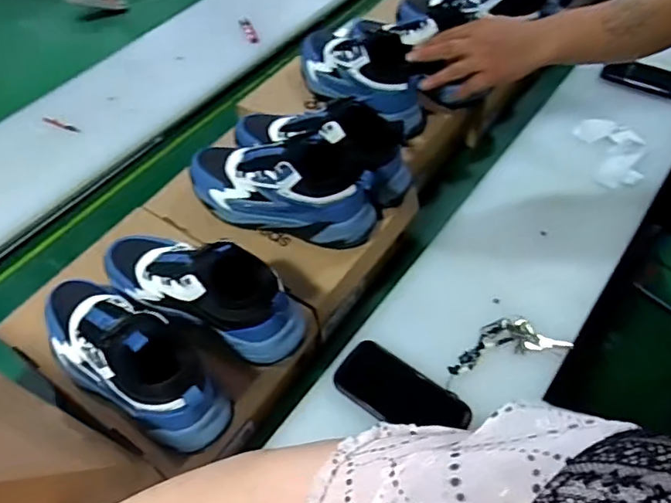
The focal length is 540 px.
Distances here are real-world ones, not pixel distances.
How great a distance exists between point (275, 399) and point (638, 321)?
1.24 meters

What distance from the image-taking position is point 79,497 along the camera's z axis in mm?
415

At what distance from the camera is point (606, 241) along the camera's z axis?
0.82 m

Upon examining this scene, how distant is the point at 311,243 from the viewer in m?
0.73

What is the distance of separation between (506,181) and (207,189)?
49.7 centimetres

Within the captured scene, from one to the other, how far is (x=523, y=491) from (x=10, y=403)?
1.592 ft

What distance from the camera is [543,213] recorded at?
0.88 m

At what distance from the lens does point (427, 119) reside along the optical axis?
2.938ft

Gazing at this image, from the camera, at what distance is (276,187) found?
0.68m

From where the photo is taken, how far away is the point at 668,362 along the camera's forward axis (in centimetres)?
149.1

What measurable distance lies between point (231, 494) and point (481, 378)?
0.44 m

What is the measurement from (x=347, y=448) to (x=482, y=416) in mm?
411

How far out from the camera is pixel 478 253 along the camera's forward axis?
83.1cm

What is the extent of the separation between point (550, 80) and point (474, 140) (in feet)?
0.74

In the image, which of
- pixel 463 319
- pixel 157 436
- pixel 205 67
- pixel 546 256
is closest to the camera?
pixel 157 436

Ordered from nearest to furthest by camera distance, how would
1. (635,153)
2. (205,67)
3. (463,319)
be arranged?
(463,319) → (635,153) → (205,67)

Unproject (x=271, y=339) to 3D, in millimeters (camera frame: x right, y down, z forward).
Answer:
(-72, 99, 604)

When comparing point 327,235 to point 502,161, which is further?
point 502,161

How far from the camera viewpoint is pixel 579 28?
746 mm

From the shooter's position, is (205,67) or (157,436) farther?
(205,67)

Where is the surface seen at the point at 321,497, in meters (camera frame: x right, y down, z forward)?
(-0.007, 0.128, 0.278)

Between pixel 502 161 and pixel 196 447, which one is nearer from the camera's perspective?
pixel 196 447

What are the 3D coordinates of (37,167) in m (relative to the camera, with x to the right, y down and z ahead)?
(-0.521, -0.147, 0.944)
